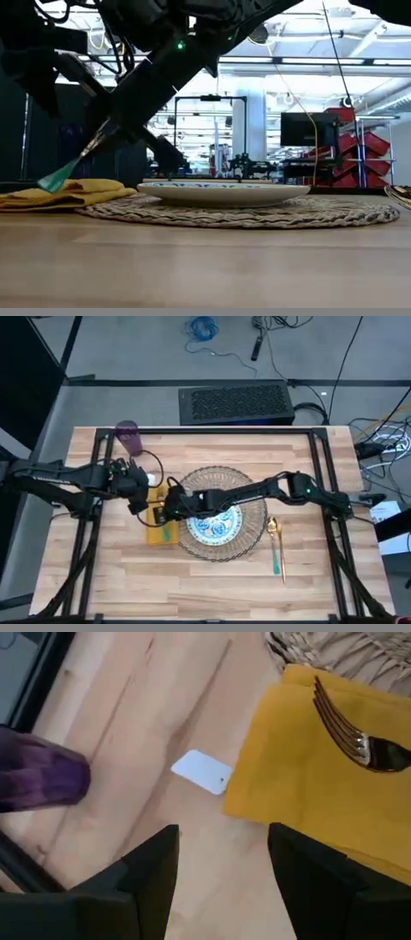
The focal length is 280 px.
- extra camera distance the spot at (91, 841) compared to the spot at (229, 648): 42 mm
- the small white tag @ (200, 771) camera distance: 250 mm
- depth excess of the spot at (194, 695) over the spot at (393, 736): 69 mm
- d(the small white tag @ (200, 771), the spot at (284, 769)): 77 mm
